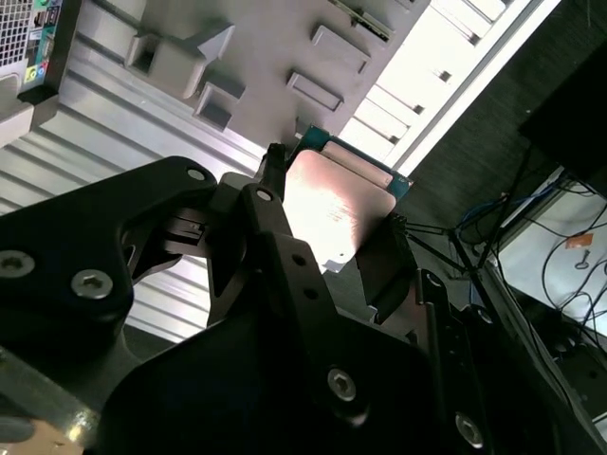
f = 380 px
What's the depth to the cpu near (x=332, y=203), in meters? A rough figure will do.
0.14
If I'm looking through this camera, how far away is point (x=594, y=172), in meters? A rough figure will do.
0.96
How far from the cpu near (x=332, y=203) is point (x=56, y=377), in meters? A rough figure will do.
0.10
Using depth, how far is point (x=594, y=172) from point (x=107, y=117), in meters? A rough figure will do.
1.11
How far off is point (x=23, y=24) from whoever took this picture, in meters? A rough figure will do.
0.29
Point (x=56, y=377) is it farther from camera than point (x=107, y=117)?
no
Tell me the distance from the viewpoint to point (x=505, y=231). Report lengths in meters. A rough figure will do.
1.34
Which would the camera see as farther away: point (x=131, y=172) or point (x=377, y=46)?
point (x=377, y=46)
